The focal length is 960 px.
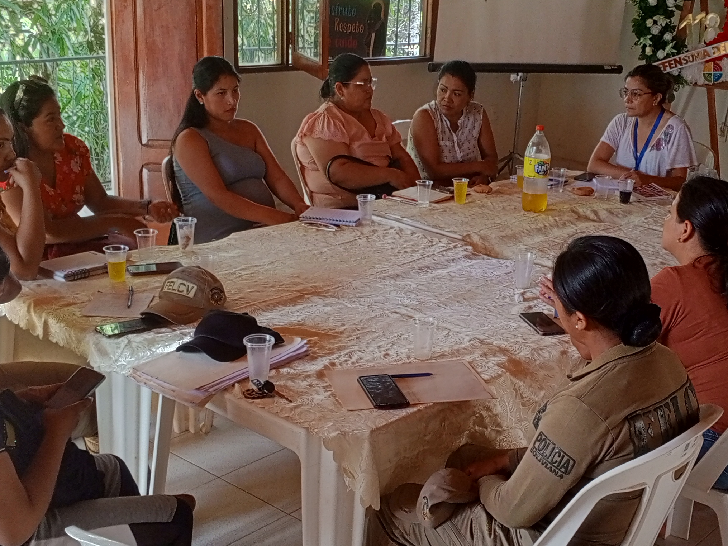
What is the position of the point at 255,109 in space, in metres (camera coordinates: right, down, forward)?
(-0.60, -0.91, 5.40)

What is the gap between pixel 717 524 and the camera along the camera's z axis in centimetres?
274

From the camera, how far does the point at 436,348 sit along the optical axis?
213 centimetres

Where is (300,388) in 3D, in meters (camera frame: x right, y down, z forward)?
(-0.12, 0.23, 1.90)

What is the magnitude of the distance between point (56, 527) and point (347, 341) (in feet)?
2.40

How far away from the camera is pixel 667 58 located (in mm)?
6482

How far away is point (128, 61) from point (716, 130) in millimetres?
4003

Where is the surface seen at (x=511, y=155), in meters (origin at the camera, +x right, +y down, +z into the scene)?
(0.99, -0.79, 6.39)

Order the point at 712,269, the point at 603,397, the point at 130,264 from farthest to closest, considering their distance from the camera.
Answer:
the point at 130,264
the point at 712,269
the point at 603,397

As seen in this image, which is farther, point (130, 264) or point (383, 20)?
point (383, 20)

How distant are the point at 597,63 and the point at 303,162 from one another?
11.6 feet

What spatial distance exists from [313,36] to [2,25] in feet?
4.92

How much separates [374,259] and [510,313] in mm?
561

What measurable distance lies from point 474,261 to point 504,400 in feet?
3.17

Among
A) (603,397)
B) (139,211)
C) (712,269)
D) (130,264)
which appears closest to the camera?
(603,397)

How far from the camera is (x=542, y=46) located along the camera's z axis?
6535 mm

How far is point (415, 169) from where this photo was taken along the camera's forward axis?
169 inches

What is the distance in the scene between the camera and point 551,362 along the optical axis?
209 cm

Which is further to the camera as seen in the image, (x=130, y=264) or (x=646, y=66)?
(x=646, y=66)

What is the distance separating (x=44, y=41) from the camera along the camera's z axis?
4.62 meters

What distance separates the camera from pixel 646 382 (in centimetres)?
158

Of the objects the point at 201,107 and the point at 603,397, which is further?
the point at 201,107

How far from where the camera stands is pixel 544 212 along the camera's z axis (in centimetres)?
349
